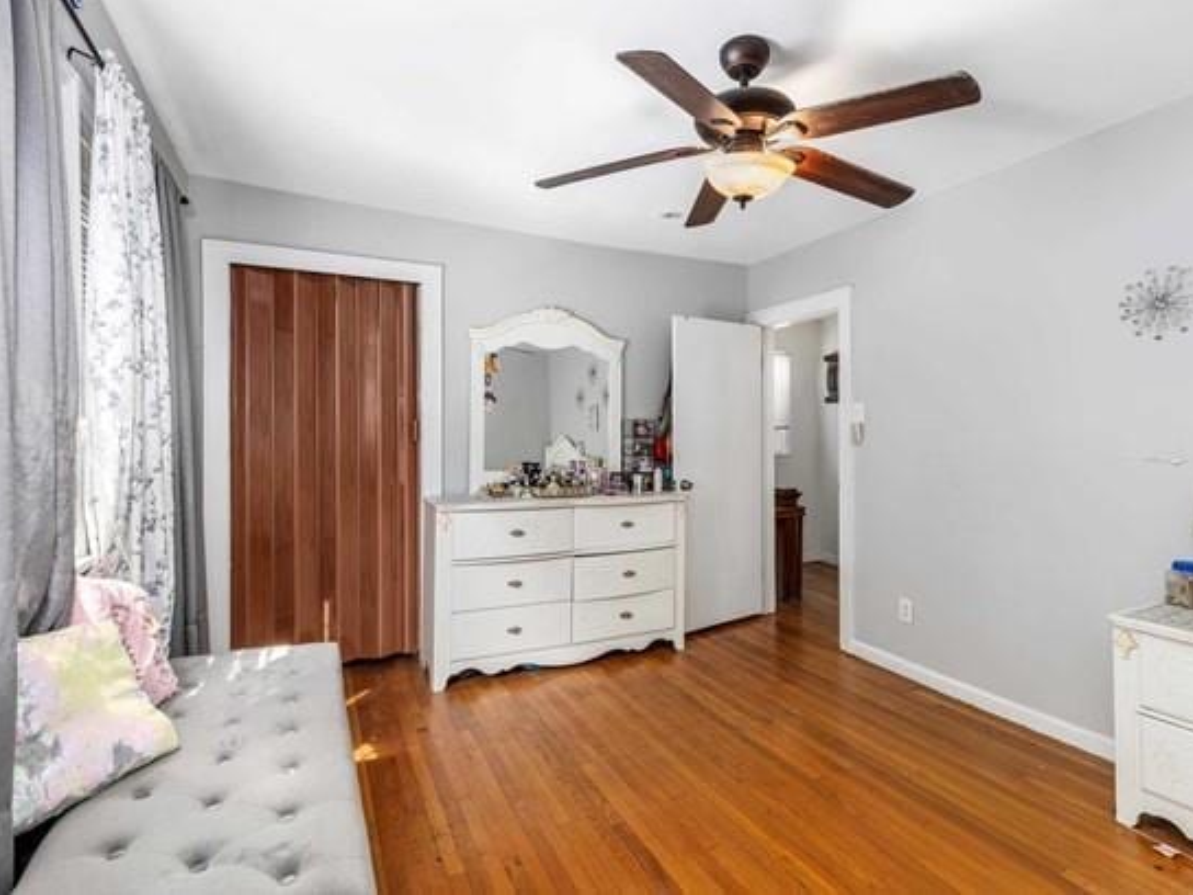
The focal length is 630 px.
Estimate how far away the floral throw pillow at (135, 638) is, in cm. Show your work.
Opposite edges: (76, 577), (178, 679)
Real size ≈ 37.6 cm
Size in pixels = sqrt((178 - 76)^2 + (679 - 577)^2) = 144 px
Depth = focal length * real size / size in pixels = 630 * 37.6 / 144 = 164.5 cm
